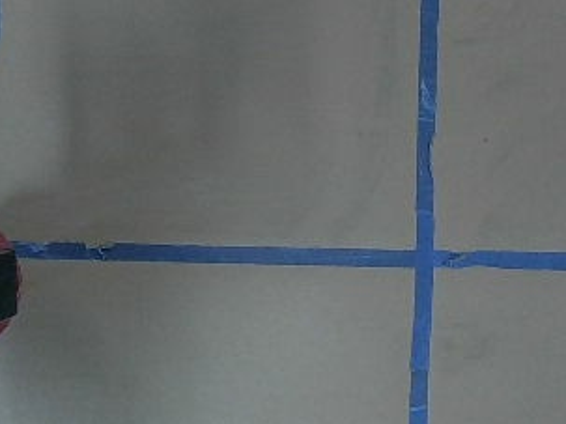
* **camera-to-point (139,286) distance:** 49.0 cm
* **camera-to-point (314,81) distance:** 48.3 cm
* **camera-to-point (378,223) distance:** 48.0 cm
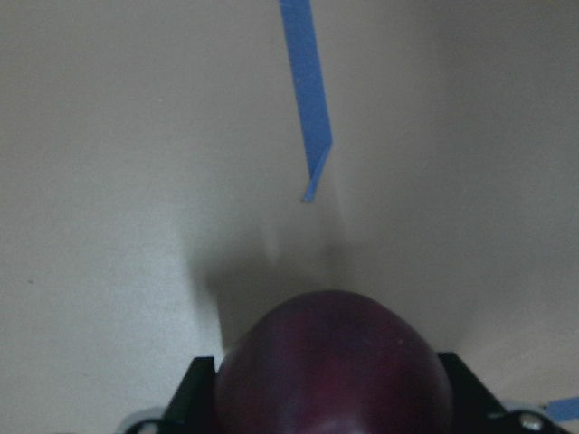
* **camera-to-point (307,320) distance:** 13.3 cm
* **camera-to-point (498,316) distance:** 15.5 cm
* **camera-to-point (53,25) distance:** 14.0 cm
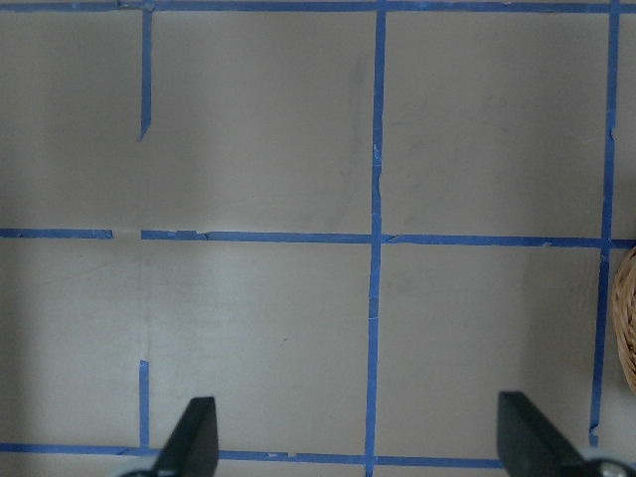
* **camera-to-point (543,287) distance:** 48.1 cm
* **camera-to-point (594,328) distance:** 48.2 cm
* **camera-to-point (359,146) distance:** 47.9 cm
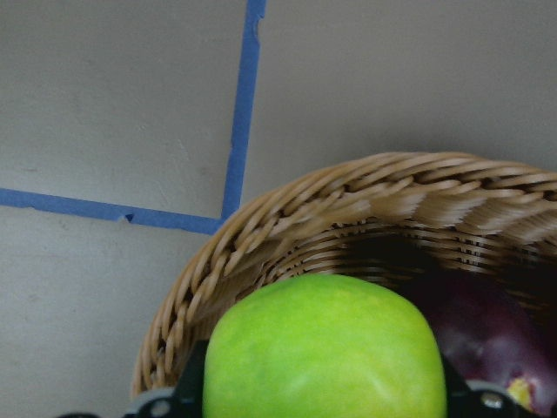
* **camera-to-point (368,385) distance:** 12.9 cm
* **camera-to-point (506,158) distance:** 23.2 cm
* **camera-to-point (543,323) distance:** 22.6 cm
